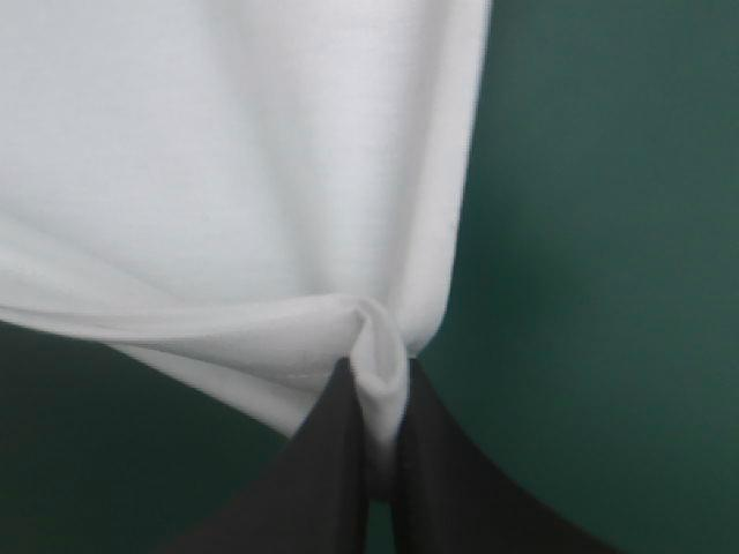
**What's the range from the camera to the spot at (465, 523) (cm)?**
Roughly 6.5 cm.

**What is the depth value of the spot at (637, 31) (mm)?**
202 mm or so.

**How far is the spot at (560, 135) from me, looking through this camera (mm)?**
Looks like 209 mm.

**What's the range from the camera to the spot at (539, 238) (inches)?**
The spot at (539, 238) sits about 8.4 in away.

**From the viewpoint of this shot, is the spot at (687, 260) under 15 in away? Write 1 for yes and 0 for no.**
1

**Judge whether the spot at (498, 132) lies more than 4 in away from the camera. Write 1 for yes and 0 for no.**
1

